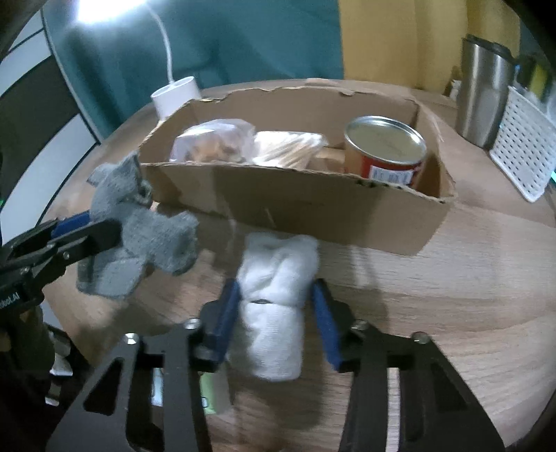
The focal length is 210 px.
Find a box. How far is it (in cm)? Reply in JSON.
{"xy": [312, 216], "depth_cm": 13.2}
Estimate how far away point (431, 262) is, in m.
0.13
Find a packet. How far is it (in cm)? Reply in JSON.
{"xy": [288, 148], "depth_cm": 17.4}
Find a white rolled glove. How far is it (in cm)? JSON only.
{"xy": [278, 284], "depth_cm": 11.0}
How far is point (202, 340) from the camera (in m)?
0.07
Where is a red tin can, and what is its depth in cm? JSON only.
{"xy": [386, 153], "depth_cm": 10.4}
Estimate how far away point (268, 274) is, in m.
0.11
